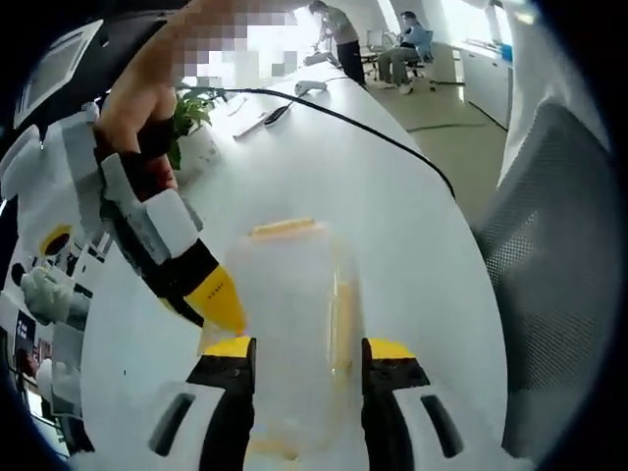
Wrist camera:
Measured from the camera, the white table located at 392,196 is 0.251 m away.
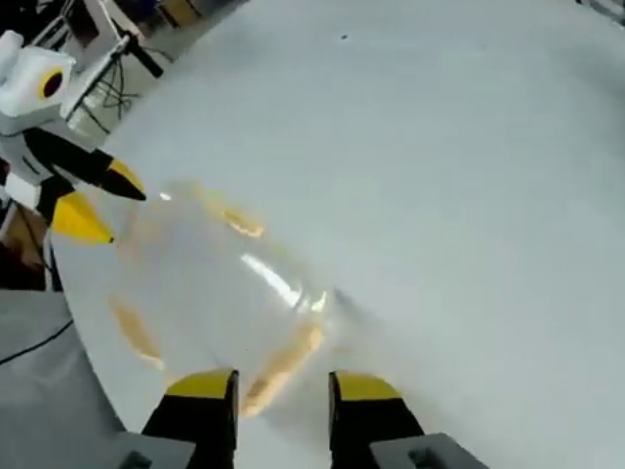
Measured from the camera, the container located at 227,284 is 0.251 m away.
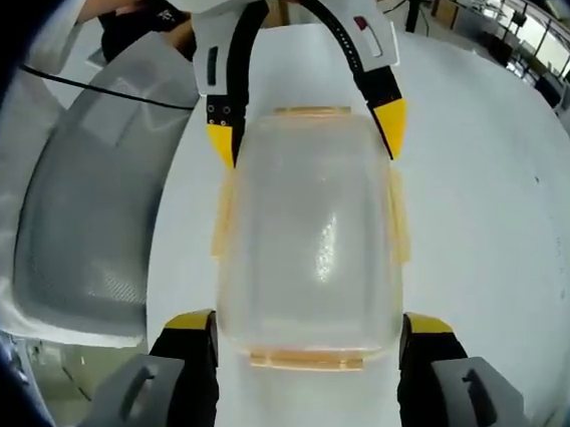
Measured from the camera, point 156,238 is 0.229 m away.
